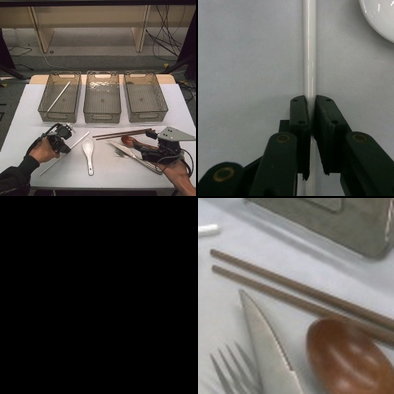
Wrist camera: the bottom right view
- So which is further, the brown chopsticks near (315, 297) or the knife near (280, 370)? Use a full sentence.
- Comparing the brown chopsticks near (315, 297) with the knife near (280, 370), the object at greater depth is the brown chopsticks.
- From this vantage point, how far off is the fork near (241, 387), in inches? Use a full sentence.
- Seen from the camera, the fork near (241, 387) lies at a depth of 9.2 inches.
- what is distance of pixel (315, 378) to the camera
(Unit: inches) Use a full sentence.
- From the viewpoint of this photo, pixel (315, 378) is 9.3 inches away.
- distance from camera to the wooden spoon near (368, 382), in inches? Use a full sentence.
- From where the picture was taken, the wooden spoon near (368, 382) is about 8.5 inches away.
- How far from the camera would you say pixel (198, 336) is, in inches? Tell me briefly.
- Along the camera's viewing axis, pixel (198, 336) is 10.2 inches out.
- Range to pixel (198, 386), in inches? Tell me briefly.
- Looking through the camera, pixel (198, 386) is about 9.3 inches away.
